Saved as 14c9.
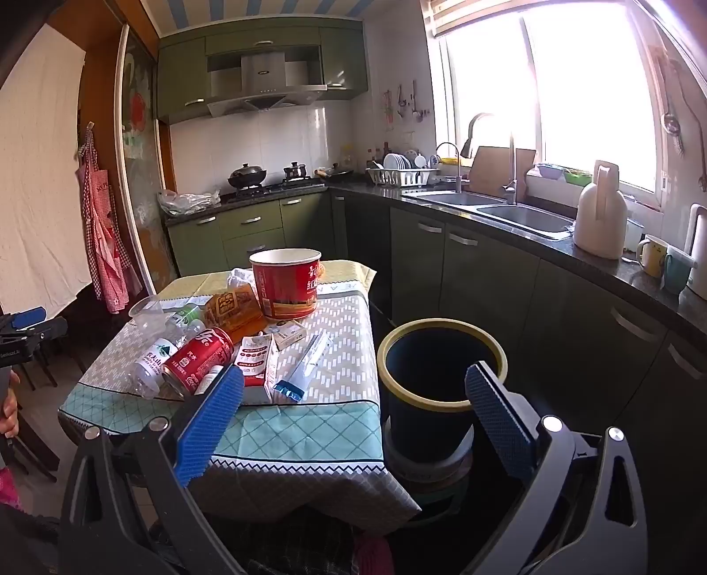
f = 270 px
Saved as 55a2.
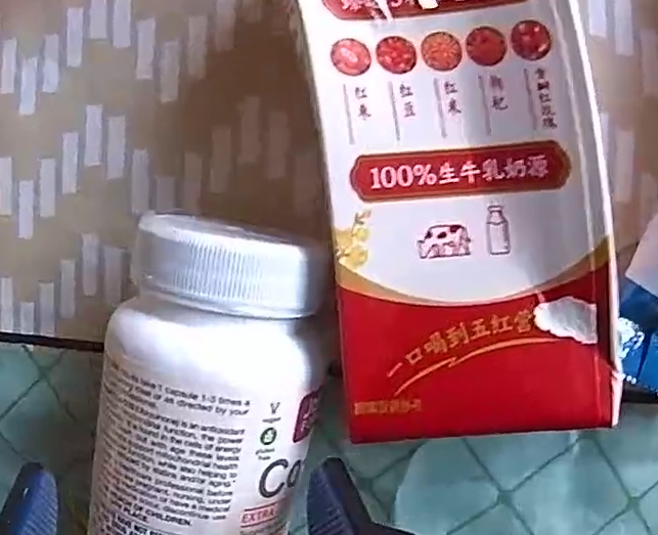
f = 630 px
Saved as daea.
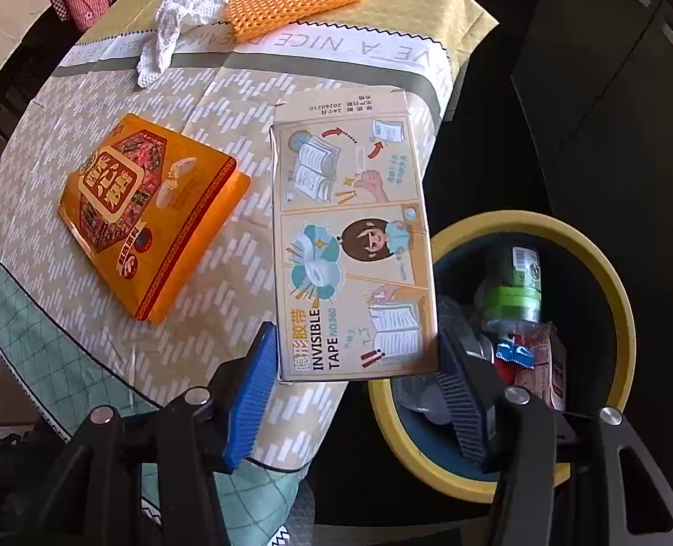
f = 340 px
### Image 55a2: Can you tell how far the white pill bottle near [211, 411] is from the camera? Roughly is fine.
0.10m

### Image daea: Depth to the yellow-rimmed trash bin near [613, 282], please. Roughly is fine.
0.21m

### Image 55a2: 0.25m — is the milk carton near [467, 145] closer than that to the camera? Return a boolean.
True

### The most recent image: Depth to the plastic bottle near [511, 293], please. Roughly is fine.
0.25m

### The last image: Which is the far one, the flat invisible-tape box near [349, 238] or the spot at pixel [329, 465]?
The spot at pixel [329, 465]

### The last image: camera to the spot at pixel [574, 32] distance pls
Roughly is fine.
0.48m

